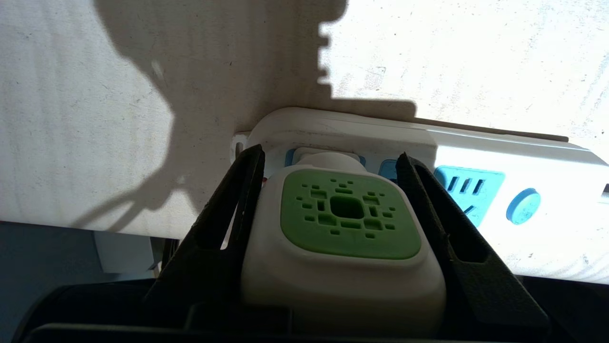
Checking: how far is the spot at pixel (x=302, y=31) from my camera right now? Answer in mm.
137mm
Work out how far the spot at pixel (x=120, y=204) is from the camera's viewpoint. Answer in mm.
187mm
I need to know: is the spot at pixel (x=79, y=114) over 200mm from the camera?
No
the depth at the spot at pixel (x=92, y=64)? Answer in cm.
14.4cm
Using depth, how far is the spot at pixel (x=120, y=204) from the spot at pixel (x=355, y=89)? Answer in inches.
6.1in
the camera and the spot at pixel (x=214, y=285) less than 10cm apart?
Yes
